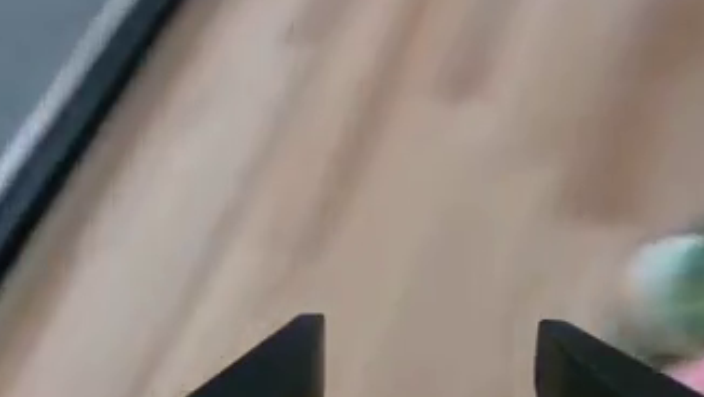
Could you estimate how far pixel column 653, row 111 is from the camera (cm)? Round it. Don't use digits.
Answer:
thirty-five centimetres
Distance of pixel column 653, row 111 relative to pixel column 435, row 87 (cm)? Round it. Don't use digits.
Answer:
eleven centimetres
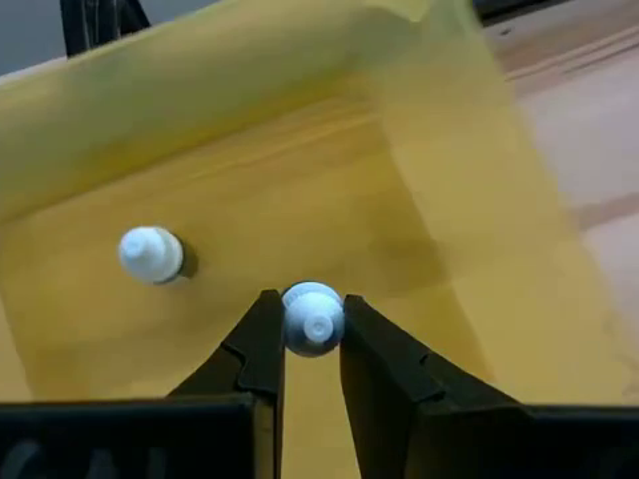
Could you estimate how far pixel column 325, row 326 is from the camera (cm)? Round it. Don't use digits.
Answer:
nine centimetres
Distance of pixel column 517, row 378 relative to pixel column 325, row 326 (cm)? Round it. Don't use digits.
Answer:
eleven centimetres
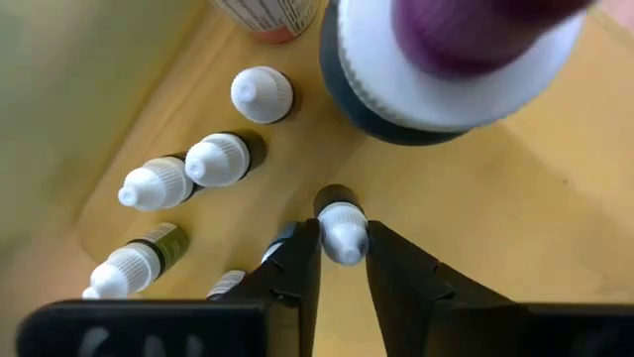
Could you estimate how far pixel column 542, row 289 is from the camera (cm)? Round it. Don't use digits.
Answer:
fourteen centimetres
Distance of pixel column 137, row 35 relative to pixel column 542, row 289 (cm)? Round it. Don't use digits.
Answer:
nineteen centimetres
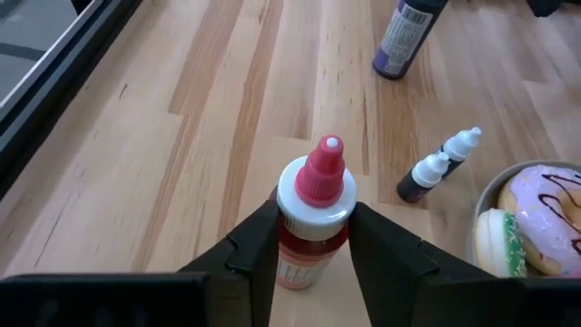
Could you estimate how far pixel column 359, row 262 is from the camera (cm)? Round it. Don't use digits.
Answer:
nine centimetres
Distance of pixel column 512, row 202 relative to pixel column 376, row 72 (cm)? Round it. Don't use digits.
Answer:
sixteen centimetres
